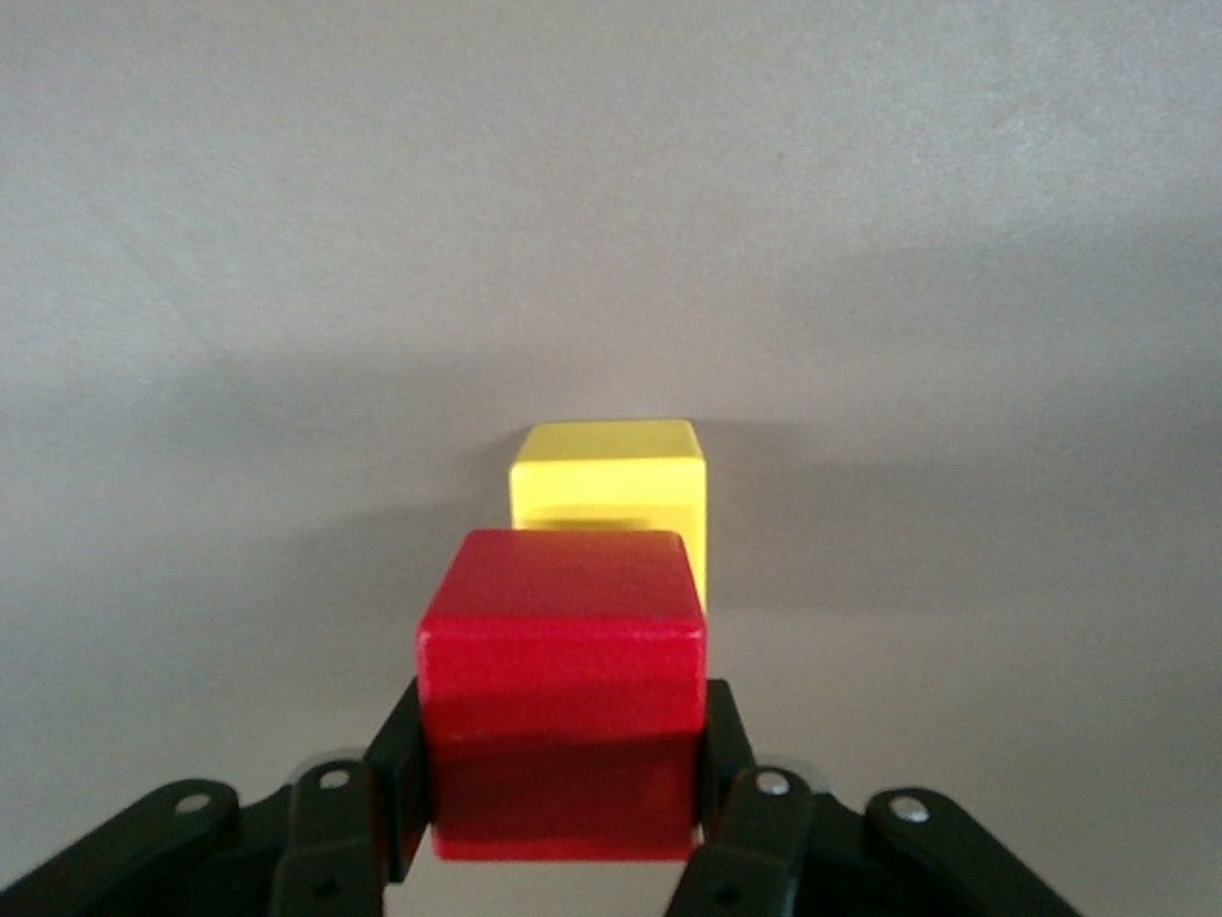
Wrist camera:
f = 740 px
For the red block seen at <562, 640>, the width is 5.0 cm.
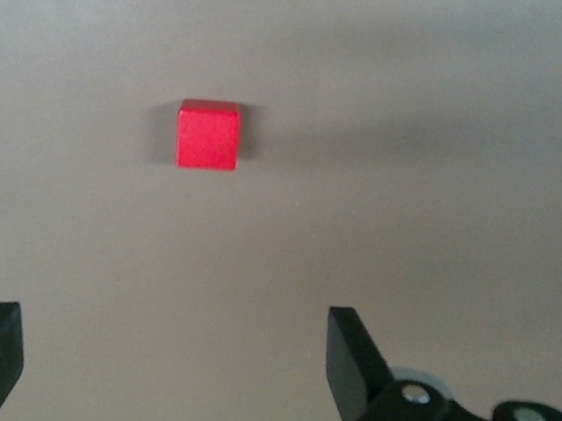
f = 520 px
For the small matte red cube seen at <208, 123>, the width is 5.0 cm.
